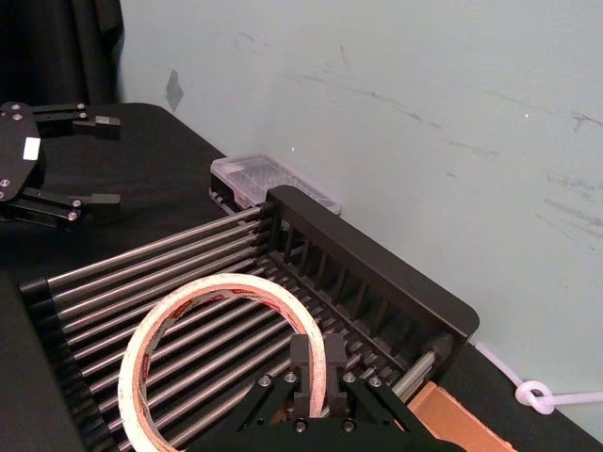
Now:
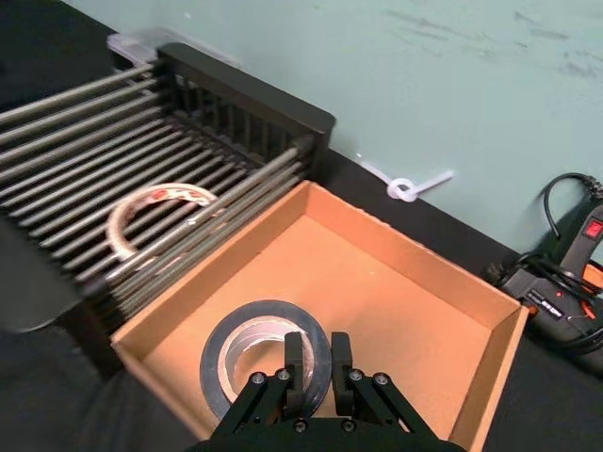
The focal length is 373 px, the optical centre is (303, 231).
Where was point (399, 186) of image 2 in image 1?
[531, 391]
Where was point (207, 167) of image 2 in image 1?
hidden
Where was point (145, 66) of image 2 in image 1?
[254, 209]
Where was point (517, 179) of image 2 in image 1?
out of view
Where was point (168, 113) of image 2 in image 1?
[263, 253]
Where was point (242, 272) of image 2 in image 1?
out of view
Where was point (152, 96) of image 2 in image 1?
[253, 237]
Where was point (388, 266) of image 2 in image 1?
out of view
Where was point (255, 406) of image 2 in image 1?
on the gripper
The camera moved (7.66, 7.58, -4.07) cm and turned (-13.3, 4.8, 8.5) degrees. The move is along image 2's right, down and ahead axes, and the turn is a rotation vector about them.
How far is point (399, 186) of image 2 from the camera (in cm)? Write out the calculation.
Match in image 1: (531, 391)
Lens distortion: small
With the camera's turn undone = (531, 391) rotated by (13.3, -4.8, -8.5) degrees = (492, 263)
Disparity in x = 492 - 399 = 93 px
Pixels from centre = 492 - 303 = 189 px
Depth = (focal length · move right - pixels from centre · move ahead) / disparity = (373 · 7.66 - 189 · (-4.07)) / 93 = (2857.18 - (-769.23)) / 93 = 3626.41 / 93 = 39.0 cm
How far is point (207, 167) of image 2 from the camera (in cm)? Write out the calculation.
Match in image 1: hidden, so can't triangulate
Depth ≈ 37.1 cm
